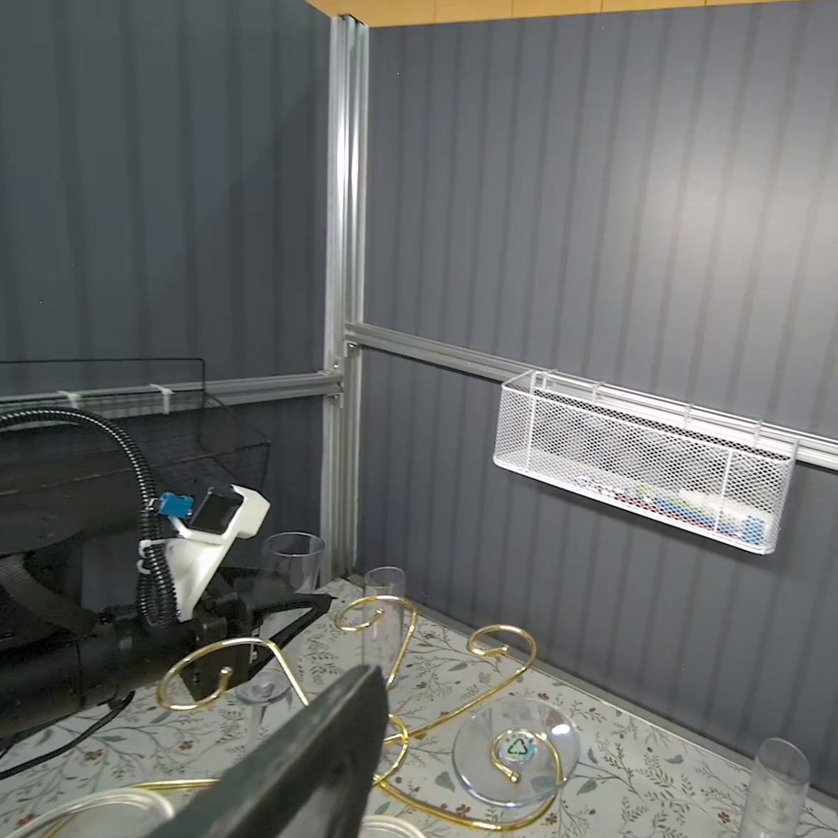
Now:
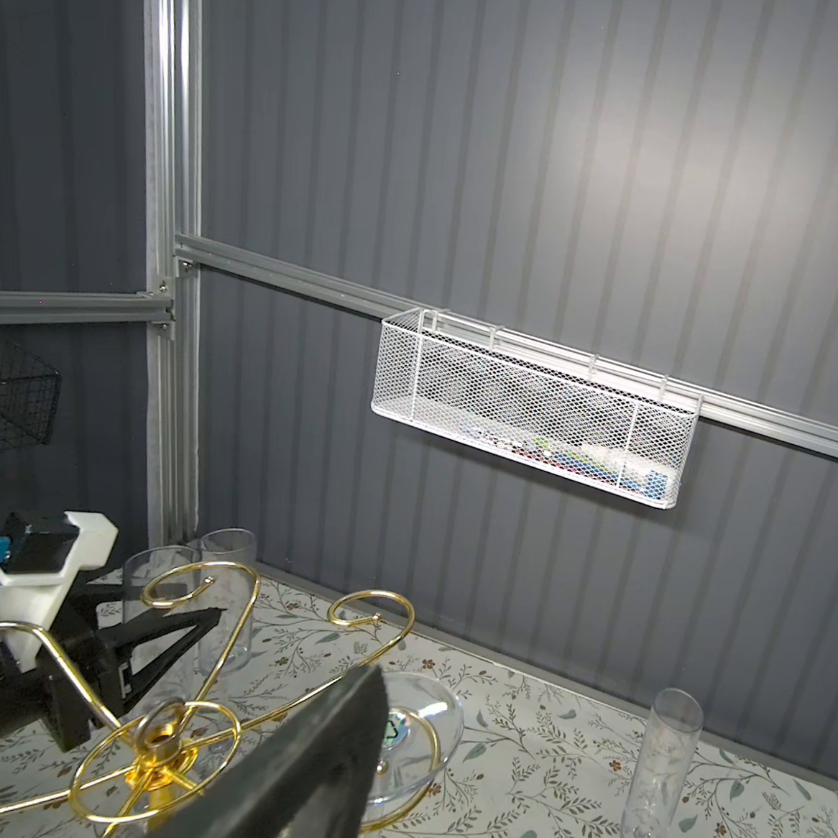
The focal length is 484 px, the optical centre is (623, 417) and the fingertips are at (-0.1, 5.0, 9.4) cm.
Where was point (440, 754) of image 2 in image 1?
[561, 776]
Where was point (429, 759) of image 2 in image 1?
[552, 777]
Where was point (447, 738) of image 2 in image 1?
[568, 762]
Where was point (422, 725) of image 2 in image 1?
[546, 745]
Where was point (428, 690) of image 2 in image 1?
[546, 716]
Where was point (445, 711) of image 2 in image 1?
[567, 732]
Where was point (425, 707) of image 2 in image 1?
[551, 728]
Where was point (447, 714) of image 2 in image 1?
[569, 736]
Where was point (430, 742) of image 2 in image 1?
[552, 763]
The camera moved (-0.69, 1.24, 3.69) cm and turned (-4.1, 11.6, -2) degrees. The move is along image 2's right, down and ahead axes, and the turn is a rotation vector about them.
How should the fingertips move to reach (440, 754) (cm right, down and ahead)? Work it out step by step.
Match in image 1: (561, 776)
Lens distortion: small, but non-square pixels can throw off triangulation
Estimated depth ≈ 23.1 cm
Right of the camera ≈ -8.7 cm
Down from the camera ≈ 15.1 cm
From the fingertips = (right, down, depth) - fingertips = (-8.7, 15.1, 23.1) - (-0.1, 5.0, 9.4) = (-8.6, 10.1, 13.7) cm
Between the fingers? no
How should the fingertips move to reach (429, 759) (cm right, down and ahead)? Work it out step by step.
Match in image 1: (552, 777)
Lens distortion: small, but non-square pixels can throw off triangulation
Estimated depth ≈ 22.9 cm
Right of the camera ≈ -9.1 cm
Down from the camera ≈ 15.2 cm
From the fingertips = (right, down, depth) - fingertips = (-9.1, 15.2, 22.9) - (-0.1, 5.0, 9.4) = (-9.0, 10.2, 13.5) cm
Between the fingers? no
